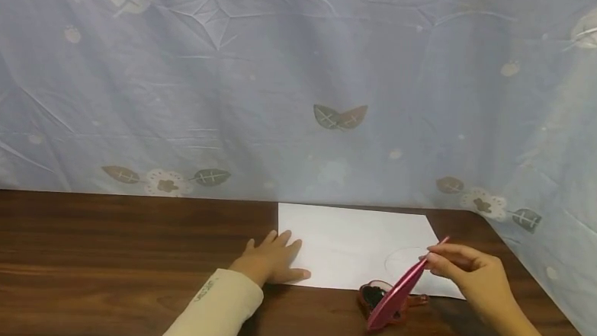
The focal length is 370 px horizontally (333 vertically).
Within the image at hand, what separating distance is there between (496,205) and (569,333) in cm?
24.7

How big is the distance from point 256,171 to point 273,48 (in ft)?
0.85

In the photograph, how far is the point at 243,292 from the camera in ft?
1.32

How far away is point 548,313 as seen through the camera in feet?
2.07

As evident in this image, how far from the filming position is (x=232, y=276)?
0.42 m

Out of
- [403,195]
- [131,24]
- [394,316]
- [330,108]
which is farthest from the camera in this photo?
[403,195]

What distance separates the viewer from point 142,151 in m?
0.61

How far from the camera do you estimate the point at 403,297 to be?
0.53 metres

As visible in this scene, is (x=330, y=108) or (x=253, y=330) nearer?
(x=253, y=330)

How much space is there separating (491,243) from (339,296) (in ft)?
1.15

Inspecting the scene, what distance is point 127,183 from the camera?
2.177ft

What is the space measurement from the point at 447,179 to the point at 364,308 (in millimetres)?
339

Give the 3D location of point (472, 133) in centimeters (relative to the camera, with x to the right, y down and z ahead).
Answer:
(29.0, -6.4, 66.2)

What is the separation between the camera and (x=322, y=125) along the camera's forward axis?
2.030 feet

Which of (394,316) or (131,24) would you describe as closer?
(131,24)

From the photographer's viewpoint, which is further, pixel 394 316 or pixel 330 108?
pixel 330 108

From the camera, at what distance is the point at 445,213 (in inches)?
31.72

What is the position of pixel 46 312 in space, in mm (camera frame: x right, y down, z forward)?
(-336, 216, 455)

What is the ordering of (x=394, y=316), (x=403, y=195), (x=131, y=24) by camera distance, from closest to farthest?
(x=131, y=24), (x=394, y=316), (x=403, y=195)

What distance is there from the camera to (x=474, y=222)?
0.80m

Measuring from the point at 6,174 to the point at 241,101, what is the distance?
459 mm

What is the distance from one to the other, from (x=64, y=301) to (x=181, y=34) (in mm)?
438

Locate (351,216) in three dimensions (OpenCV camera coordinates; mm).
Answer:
(105, 109, 764)
